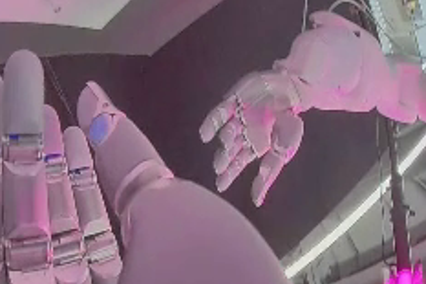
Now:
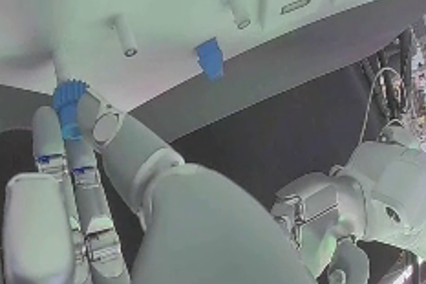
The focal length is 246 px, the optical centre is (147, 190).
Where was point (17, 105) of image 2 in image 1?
[26, 34]
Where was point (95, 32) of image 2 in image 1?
out of view
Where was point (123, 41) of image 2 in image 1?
out of view
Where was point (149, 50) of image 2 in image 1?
out of view
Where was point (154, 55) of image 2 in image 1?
out of view
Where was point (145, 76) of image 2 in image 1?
out of view
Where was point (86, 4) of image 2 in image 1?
out of view
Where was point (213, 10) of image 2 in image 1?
out of view
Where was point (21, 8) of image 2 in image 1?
out of view
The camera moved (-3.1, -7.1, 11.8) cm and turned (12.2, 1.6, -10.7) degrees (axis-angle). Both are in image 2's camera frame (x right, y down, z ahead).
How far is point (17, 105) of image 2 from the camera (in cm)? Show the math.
Match in image 1: (26, 34)
Lens distortion: too large to triangulate
Depth ≈ 17.2 cm
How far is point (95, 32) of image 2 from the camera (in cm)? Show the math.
Match in image 1: out of view, so can't triangulate
Depth ≈ 13.1 cm
